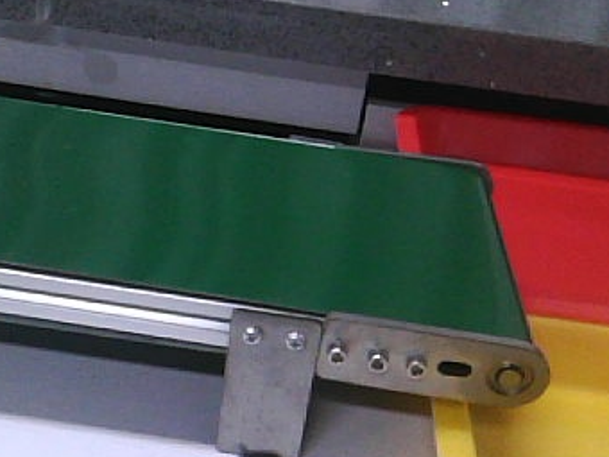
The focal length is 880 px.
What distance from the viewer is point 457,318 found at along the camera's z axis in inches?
12.80

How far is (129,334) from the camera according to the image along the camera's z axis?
323 mm

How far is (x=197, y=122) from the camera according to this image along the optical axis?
645 millimetres

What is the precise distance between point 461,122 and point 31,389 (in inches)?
14.47

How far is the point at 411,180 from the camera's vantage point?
0.42 meters

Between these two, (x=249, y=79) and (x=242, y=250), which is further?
(x=249, y=79)

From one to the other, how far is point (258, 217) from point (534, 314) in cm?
13.5

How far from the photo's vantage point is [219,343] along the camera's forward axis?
321 mm

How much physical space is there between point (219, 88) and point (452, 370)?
36.0 centimetres

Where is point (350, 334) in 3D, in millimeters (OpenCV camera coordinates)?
(16, 38, 314)

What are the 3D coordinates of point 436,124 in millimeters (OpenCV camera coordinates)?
(89, -70, 621)

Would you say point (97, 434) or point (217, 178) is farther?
point (217, 178)

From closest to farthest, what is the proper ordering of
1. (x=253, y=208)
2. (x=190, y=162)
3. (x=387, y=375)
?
1. (x=387, y=375)
2. (x=253, y=208)
3. (x=190, y=162)

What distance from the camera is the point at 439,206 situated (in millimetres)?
405

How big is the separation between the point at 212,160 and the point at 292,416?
0.452 ft

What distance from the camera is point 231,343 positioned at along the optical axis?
1.045 feet

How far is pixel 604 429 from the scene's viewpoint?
38.8 cm

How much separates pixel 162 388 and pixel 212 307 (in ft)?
0.25

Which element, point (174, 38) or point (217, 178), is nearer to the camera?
point (217, 178)

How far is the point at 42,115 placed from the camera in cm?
43.2

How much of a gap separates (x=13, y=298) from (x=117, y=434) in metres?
0.07

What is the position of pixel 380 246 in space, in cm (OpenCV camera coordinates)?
(3.1, 0.7, 36.5)

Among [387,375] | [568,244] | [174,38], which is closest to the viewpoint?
[387,375]
